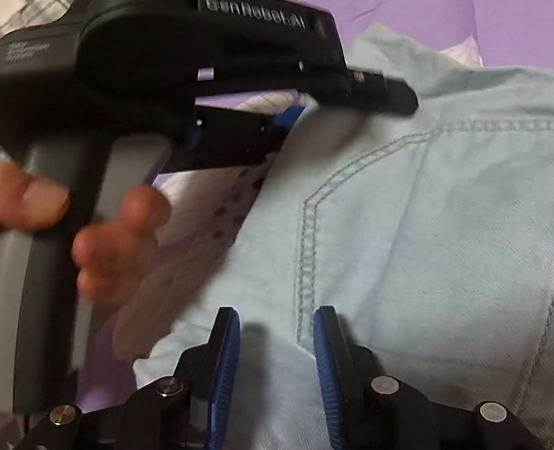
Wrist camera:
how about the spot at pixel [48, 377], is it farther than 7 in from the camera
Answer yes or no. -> No
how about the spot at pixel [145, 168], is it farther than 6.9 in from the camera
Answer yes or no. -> No
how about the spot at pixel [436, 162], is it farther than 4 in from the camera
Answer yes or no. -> Yes
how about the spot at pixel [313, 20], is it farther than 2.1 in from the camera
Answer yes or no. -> Yes
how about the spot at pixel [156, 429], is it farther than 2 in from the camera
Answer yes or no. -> Yes
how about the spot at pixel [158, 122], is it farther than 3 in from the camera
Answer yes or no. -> Yes
